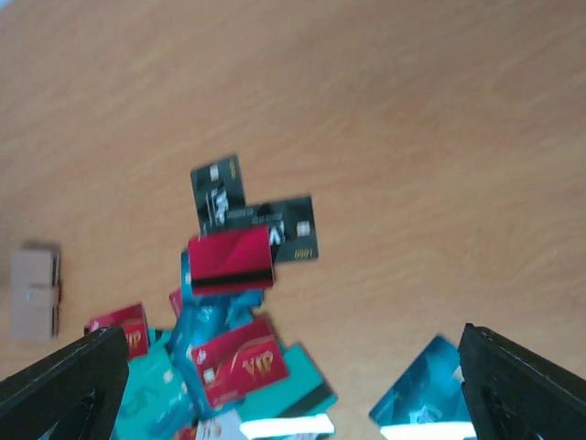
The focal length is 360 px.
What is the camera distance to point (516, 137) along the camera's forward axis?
238 mm

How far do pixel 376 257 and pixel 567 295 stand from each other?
0.121 meters

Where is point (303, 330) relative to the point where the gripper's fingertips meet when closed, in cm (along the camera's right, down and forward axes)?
(1.0, 5.9, 20.0)

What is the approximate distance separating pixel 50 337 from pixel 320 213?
357 mm

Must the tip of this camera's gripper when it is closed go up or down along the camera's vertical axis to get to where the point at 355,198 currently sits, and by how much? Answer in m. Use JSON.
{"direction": "up", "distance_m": 0.049}

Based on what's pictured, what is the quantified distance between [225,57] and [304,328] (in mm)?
257

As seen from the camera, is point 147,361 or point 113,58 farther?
point 113,58

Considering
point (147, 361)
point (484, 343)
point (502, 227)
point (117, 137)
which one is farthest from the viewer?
point (117, 137)

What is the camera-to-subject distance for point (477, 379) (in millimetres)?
86

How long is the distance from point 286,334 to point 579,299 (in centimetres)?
20.5

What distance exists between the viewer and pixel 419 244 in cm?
26.1

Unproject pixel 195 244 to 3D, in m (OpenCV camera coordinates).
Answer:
(-0.089, 0.025, 0.339)

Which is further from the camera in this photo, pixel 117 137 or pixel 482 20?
pixel 117 137

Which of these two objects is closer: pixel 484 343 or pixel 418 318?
pixel 484 343

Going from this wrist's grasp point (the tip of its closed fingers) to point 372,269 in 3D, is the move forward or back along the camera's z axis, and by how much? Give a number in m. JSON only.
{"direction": "forward", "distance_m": 0.179}

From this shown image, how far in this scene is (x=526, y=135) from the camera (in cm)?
23.6

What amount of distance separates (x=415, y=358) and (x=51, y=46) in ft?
1.778

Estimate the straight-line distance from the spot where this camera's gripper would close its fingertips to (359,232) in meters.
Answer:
0.193

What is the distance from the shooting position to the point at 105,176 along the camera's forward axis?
0.401 m

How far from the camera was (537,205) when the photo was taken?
23.2 cm

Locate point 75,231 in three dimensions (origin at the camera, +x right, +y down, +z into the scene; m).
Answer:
(-0.252, 0.016, 0.419)

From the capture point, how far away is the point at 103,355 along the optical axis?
0.084 metres

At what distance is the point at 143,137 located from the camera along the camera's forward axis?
37.9 centimetres

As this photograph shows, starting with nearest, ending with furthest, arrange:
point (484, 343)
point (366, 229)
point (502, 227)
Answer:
point (484, 343)
point (502, 227)
point (366, 229)

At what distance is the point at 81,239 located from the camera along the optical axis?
413 mm

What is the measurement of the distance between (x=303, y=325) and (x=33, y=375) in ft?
0.799

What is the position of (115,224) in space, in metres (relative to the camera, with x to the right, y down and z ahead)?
(-0.191, 0.007, 0.391)
